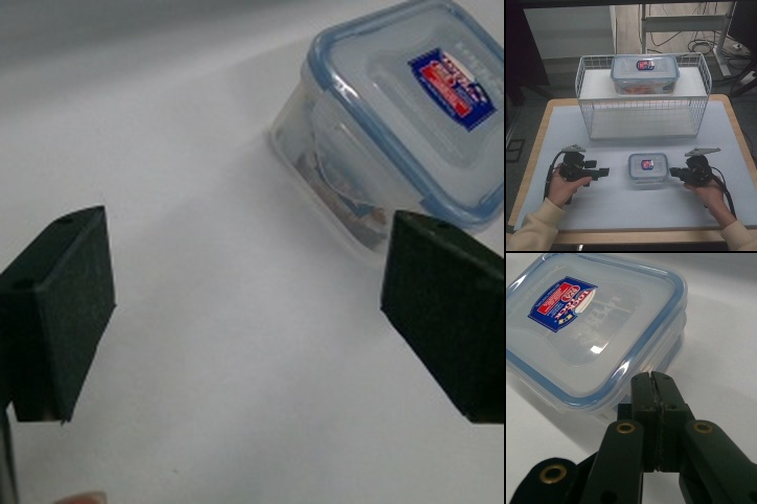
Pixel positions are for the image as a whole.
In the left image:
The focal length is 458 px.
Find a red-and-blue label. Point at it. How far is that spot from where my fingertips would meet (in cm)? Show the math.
Where the fingertips would meet: at (238, 232), depth ≈ 10.8 cm
Red-and-blue label: at (452, 89), depth ≈ 18.6 cm
Forward = object depth - fingertip depth = 18.6 - 10.8 = 7.8 cm
Right of the fingertips ≈ 9.1 cm
Down from the fingertips ≈ -6.2 cm
Straight-line distance = √(forward² + right² + down²) = √(7.8² + 9.1² + (-6.2)²) = 13.5 cm
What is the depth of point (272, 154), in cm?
20.6
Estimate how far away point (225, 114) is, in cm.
20.6
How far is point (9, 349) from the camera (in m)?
0.07
